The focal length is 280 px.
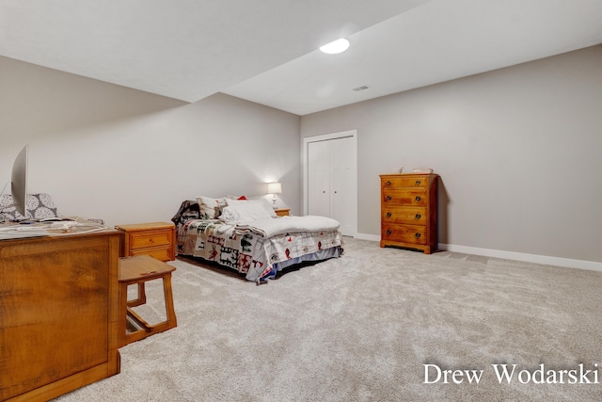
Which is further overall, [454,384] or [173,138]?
[173,138]

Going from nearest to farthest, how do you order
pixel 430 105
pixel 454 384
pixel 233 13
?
pixel 454 384 < pixel 233 13 < pixel 430 105

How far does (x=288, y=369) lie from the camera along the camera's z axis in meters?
1.48

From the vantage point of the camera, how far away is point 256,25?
2369 mm

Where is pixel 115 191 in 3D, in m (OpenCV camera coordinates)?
(-2.48, -0.13, 3.75)

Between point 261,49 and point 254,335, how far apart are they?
8.29 feet

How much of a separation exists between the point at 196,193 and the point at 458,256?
13.5 ft

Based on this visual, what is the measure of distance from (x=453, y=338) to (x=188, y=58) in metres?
3.39

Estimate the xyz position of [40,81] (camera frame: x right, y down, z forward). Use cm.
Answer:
(-295, -136, 318)

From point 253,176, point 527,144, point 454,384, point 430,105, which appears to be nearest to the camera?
point 454,384

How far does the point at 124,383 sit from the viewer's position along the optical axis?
1367mm

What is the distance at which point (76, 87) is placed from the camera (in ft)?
11.2

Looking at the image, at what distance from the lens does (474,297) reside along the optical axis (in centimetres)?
247

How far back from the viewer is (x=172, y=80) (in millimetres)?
3508

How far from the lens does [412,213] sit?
4289mm

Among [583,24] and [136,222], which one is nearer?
[583,24]

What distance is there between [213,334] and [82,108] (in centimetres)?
334

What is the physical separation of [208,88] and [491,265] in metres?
4.34

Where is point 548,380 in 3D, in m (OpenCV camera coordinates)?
(1.24, 0.90, 1.41)

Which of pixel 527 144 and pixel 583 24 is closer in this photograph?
pixel 583 24

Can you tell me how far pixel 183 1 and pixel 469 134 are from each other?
13.2 ft

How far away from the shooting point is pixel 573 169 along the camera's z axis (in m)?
3.44

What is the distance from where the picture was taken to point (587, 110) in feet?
11.0
